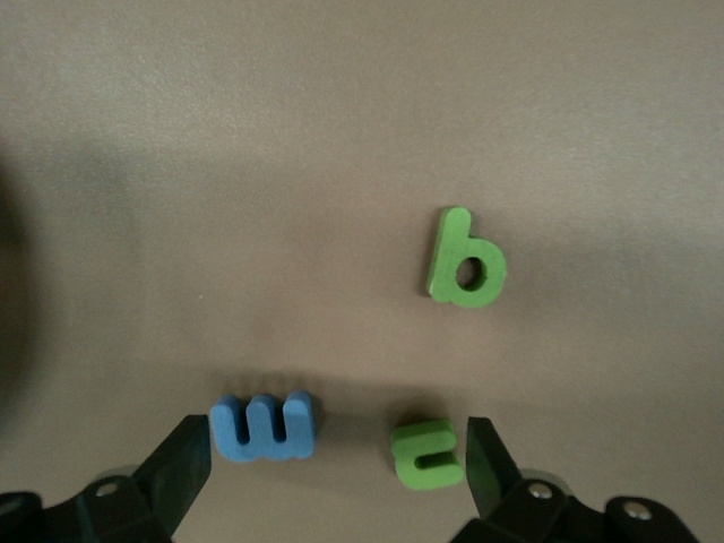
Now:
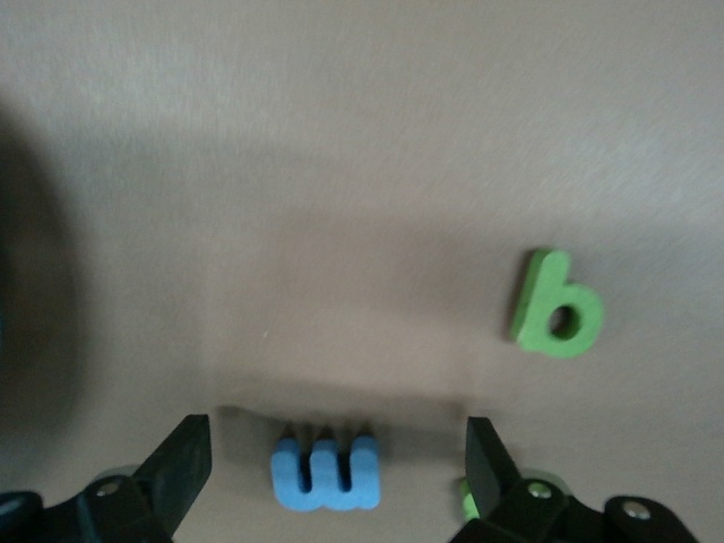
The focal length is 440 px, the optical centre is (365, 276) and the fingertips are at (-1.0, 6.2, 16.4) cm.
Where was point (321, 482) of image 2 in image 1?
[258, 433]
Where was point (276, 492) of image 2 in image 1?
[217, 444]
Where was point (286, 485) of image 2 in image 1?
[226, 438]
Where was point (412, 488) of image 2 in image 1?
[347, 440]
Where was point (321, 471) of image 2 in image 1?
[257, 422]
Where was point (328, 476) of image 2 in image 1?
[264, 428]
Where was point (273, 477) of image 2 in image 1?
[212, 430]
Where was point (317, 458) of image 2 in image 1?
[253, 411]
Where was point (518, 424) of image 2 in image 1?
[441, 375]
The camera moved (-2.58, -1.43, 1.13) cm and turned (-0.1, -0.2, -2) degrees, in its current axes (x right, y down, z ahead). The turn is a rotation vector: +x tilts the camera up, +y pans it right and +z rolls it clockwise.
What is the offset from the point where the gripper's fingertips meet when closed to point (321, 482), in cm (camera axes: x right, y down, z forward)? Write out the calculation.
Same point in image 1: (258, 433)
Lens distortion: small
With the camera's turn undone = (258, 433) rotated by (0.1, 0.2, 2) degrees = (254, 428)
Shift in x = 254 - 321 = -67 px
Pixels from centre = 254 - 365 = -111 px
Depth = (focal length * move right - pixels from centre * move ahead) / shift = (440 * (-2.58) - (-111) * 1.13) / (-67) = (-1135.2 - (-125.43)) / (-67) = -1009.77 / (-67) = 15.1 cm
Right of the camera = (x - centre x) * depth / focal length = (321 - 365) * 15.1 / 440 = -1.5 cm
Down from the camera = (y - centre y) * depth / focal length = (482 - 276) * 15.1 / 440 = 7.1 cm
From the fingertips = (right, down, depth) - fingertips = (-1.5, 7.1, 15.1) - (-1.0, 6.2, 16.4) = (-0.5, 0.9, -1.3) cm
If I closed now, would that point be between the fingertips? yes
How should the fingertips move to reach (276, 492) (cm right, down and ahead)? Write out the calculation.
Same point in image 1: (217, 444)
Lens distortion: small
With the camera's turn undone = (217, 444) rotated by (0.1, 0.2, 2) degrees = (213, 438)
Shift in x = 213 - 276 = -63 px
Pixels from centre = 213 - 365 = -152 px
Depth = (focal length * move right - pixels from centre * move ahead) / shift = (440 * (-2.58) - (-152) * 1.13) / (-63) = (-1135.2 - (-171.76)) / (-63) = -963.44 / (-63) = 15.3 cm
Right of the camera = (x - centre x) * depth / focal length = (276 - 365) * 15.3 / 440 = -3.1 cm
Down from the camera = (y - centre y) * depth / focal length = (492 - 276) * 15.3 / 440 = 7.5 cm
From the fingertips = (right, down, depth) - fingertips = (-3.1, 7.5, 15.3) - (-1.0, 6.2, 16.4) = (-2.1, 1.3, -1.1) cm
If I closed now, would that point be between the fingertips? maybe
